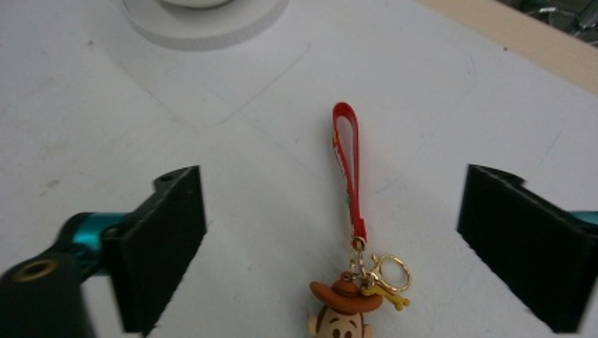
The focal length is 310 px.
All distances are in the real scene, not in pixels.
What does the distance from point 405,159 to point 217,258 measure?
0.15 m

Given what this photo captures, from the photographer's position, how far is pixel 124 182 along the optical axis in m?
0.23

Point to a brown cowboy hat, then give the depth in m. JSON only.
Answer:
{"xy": [346, 300], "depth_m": 0.163}

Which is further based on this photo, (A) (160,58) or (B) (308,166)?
(A) (160,58)

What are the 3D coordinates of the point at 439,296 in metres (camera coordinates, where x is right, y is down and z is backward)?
(0.087, 0.079, -0.188)

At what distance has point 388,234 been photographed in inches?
8.06

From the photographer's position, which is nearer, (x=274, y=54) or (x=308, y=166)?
(x=308, y=166)

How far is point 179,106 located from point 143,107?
1.20 inches

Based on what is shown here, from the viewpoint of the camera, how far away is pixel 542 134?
23.2 centimetres

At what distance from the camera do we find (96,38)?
0.29 metres

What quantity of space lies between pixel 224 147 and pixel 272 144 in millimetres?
37

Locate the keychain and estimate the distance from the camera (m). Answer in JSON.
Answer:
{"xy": [358, 230], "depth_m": 0.187}

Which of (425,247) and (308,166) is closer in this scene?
(425,247)

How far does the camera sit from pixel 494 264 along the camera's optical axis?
0.08 m

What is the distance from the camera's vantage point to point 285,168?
0.746 feet

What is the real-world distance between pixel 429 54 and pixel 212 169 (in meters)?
0.21

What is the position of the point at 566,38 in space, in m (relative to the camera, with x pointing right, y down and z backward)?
(0.248, -0.120, -0.282)

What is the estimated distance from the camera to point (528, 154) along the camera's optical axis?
0.741 ft

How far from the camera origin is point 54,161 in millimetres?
234
